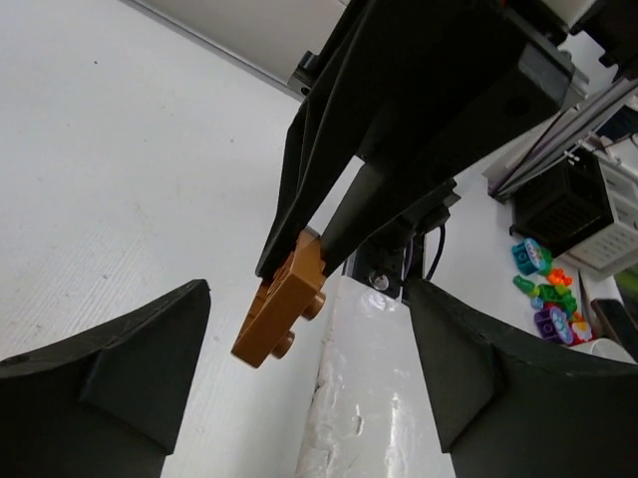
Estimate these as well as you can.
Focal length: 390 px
Question: What's the 3D distance the surface at [504, 441] to the surface at [465, 143]?
(1) 9.2 centimetres
(2) 15.1 centimetres
Answer: 1

Question: camera-to-surface at [554, 158] minus camera-to-surface at [182, 290]?
(1) 125.4 centimetres
(2) 57.5 centimetres
(3) 84.9 centimetres
Answer: 2

Question: From the camera, how far is the surface at [99, 330]?
(1) 9.5 centimetres
(2) 5.3 centimetres
(3) 2.9 centimetres
Answer: 1

Question: In terms of distance from the camera, by what margin does the surface at [534, 174] exceed the surface at [71, 213]?
(1) 11.9 centimetres
(2) 17.0 centimetres
(3) 24.3 centimetres
(4) 34.8 centimetres
Answer: 4

Question: Looking at this photo, what's the depth of the surface at [504, 441]?
(1) 11.2 centimetres
(2) 7.4 centimetres
Answer: 2

Question: Estimate the distance between the camera and the surface at [465, 143].
(1) 3.7 centimetres
(2) 13.0 centimetres
(3) 6.9 centimetres
(4) 24.4 centimetres
Answer: 2

